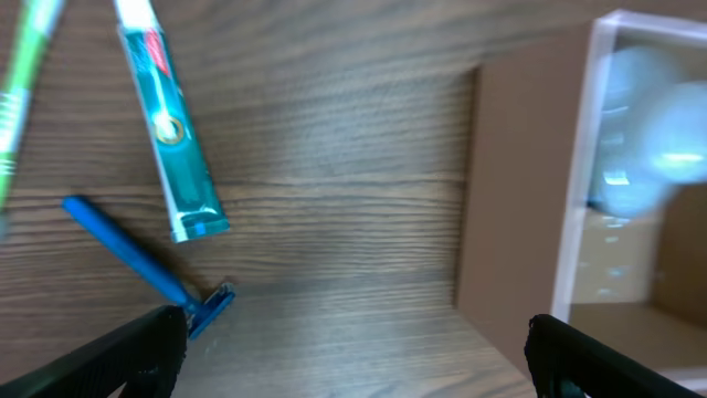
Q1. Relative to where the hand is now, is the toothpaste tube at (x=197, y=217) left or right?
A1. Left.

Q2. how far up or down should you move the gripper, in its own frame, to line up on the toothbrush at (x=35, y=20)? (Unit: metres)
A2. Up 0.075 m.

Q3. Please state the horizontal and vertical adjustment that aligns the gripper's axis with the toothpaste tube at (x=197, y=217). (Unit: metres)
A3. Left 0.098 m, down 0.036 m.

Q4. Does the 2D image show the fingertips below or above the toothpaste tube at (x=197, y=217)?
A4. Below.

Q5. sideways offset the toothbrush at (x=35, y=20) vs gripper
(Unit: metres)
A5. Left 0.175 m.

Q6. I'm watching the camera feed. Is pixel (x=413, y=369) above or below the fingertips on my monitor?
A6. Below.

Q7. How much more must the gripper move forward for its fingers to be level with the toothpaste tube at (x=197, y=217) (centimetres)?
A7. About 12.5 cm.

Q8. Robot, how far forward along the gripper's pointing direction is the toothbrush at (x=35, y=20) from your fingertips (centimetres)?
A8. About 14.9 cm.

